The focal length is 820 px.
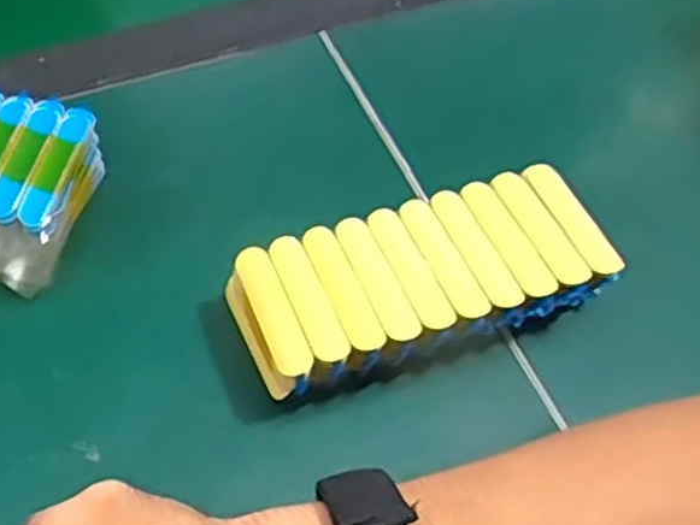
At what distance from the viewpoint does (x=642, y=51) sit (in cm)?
54.4

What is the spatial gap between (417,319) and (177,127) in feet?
0.58

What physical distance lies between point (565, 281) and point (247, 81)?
0.685ft

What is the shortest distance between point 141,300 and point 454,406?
150 millimetres

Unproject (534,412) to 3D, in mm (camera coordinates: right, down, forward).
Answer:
(79, 67, 376)

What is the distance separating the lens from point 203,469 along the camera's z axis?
0.33 m

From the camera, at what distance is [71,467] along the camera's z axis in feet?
1.06

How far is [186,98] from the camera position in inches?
17.71

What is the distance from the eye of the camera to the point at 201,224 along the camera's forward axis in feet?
1.34

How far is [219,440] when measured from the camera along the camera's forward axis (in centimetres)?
34.0

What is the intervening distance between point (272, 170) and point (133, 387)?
146mm

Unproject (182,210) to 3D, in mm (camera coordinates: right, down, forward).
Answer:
(-85, -27, 412)

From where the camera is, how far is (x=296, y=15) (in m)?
0.50

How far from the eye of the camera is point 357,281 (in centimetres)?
34.9

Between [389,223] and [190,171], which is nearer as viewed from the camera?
[389,223]

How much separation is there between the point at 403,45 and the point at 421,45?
0.01 meters

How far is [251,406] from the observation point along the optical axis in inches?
13.80

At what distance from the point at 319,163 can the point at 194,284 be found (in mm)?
102

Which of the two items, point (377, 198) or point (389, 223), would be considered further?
point (377, 198)

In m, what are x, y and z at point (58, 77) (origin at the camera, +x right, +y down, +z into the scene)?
(-0.159, -0.102, 0.441)
